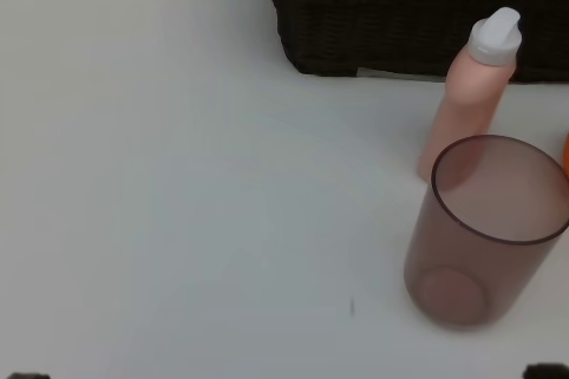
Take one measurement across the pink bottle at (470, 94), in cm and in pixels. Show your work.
Real size ~ 3.2 cm
Edge pixels: (445, 83), (496, 106)
Size in pixels = sqrt((496 - 445)**2 + (106 - 83)**2) = 56 px
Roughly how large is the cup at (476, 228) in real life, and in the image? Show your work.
Real size ~ 10.9 cm
Edge pixels: (419, 308), (535, 147)
Size in pixels = sqrt((535 - 419)**2 + (308 - 147)**2) = 198 px
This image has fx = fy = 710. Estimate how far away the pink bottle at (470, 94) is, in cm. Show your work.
Distance from the camera = focal length * real size / size in pixels = 710 * 3.2 / 56 = 40.6 cm
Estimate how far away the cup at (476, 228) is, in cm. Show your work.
Distance from the camera = focal length * real size / size in pixels = 710 * 10.9 / 198 = 39.1 cm
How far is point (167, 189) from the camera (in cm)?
45.9
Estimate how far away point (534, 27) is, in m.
0.477
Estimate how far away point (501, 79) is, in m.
0.407
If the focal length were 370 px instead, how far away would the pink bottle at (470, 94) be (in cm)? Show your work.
Distance from the camera = focal length * real size / size in pixels = 370 * 3.2 / 56 = 21.1 cm
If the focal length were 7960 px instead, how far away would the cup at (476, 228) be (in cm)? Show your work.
Distance from the camera = focal length * real size / size in pixels = 7960 * 10.9 / 198 = 438.2 cm
